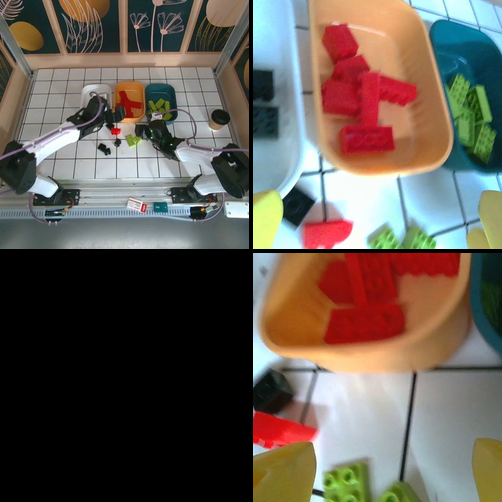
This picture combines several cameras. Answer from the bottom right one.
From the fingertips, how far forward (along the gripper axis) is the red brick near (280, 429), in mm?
About 81 millimetres.
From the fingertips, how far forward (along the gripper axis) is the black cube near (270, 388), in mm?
About 126 millimetres.
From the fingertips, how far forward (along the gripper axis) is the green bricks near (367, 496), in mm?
About 44 millimetres.
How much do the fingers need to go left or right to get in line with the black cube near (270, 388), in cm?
10.6 centimetres to the left.
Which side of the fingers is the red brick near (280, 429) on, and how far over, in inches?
Approximately 3.2 inches to the left.
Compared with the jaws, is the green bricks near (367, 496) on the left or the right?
Left, that's it.
